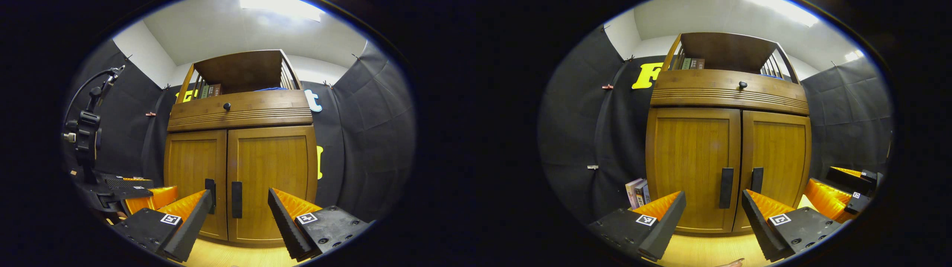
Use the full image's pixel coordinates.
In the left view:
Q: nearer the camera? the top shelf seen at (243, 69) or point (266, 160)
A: point (266, 160)
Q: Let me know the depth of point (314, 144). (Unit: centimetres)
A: 29.8 centimetres
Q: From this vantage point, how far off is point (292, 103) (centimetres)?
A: 35.5 centimetres
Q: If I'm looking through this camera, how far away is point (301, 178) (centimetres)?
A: 28.4 centimetres
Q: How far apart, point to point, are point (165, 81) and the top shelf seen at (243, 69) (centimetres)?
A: 157.1 centimetres
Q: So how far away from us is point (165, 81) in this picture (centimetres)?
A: 151.4 centimetres
